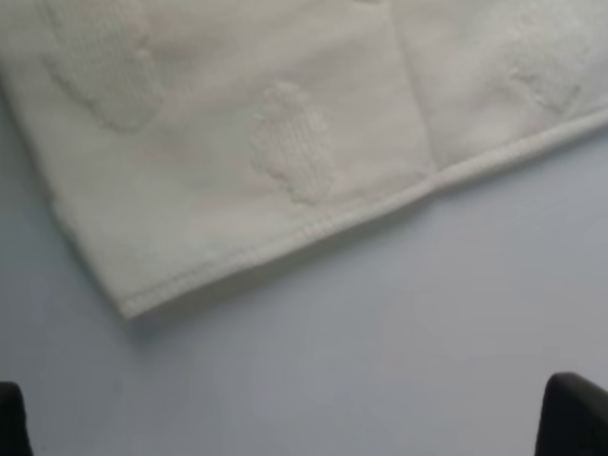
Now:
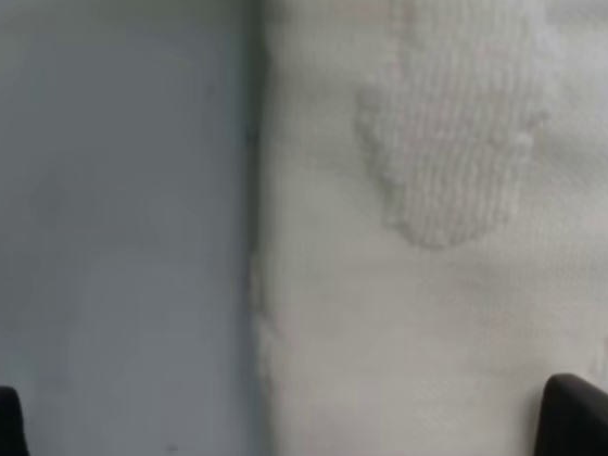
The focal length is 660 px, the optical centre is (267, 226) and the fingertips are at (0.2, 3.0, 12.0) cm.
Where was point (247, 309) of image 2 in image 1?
[47, 207]
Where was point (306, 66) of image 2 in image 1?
[11, 57]
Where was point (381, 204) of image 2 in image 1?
[91, 115]
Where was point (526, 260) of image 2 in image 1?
[185, 118]
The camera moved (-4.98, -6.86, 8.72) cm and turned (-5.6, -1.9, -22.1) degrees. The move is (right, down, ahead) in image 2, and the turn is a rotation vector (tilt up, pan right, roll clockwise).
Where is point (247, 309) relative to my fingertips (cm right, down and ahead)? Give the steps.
Same point in image 1: (47, 207)
Lens distortion: small
With the camera's turn undone = (47, 207) rotated by (5.6, 1.9, 22.1) degrees = (103, 66)
Parallax in y = 66 − 309 = -243 px
Pixels from centre = 66 − 226 = -160 px
Depth = (focal length × move down − pixels from centre × move ahead) ÷ parallax = (660 × (-6.86) − (-160) × 8.72) ÷ (-243) = (-4527.6 − (-1395.2)) ÷ (-243) = -3132.4 ÷ (-243) = 12.9 cm
Right of the camera = (x − centre x) × depth ÷ focal length = (247 − 267) × 12.9 ÷ 660 = -0.4 cm
Down from the camera = (y − centre y) × depth ÷ focal length = (309 − 226) × 12.9 ÷ 660 = 1.6 cm
Offset = (right, down, depth) − fingertips = (-0.4, 1.6, 12.9) − (0.2, 3.0, 12.0) = (-0.6, -1.4, 0.9) cm
Would the fingertips close on that exact spot? maybe
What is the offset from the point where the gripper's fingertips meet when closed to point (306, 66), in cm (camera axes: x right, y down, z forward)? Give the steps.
Same point in image 1: (11, 57)
Lens distortion: small
With the camera's turn undone = (11, 57) rotated by (5.6, 1.9, 22.1) degrees = (123, -93)
Parallax in x = 123 − 306 = -183 px
Pixels from centre = 123 − 267 = -144 px
Depth = (focal length × move right − pixels from centre × move ahead) ÷ parallax = (660 × (-4.98) − (-144) × 8.72) ÷ (-183) = (-3286.8 − (-1255.68)) ÷ (-183) = -2031.12 ÷ (-183) = 11.1 cm
Right of the camera = (x − centre x) × depth ÷ focal length = (306 − 267) × 11.1 ÷ 660 = 0.7 cm
Down from the camera = (y − centre y) × depth ÷ focal length = (66 − 226) × 11.1 ÷ 660 = -2.7 cm
Offset = (right, down, depth) − fingertips = (0.7, -2.7, 11.1) − (0.2, 3.0, 12.0) = (0.5, -5.7, -0.9) cm
Would the fingertips close on that exact spot? no
